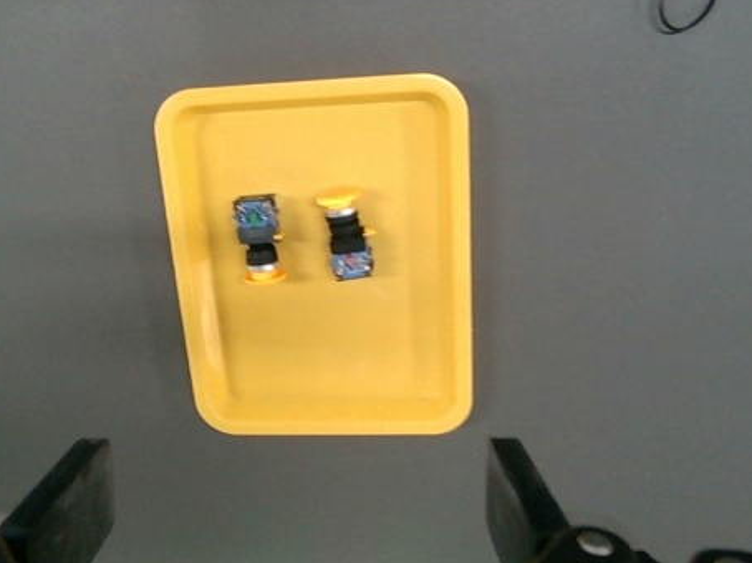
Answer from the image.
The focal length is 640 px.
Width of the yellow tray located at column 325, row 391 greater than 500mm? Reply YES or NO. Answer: NO.
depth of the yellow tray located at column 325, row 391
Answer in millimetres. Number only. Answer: 641
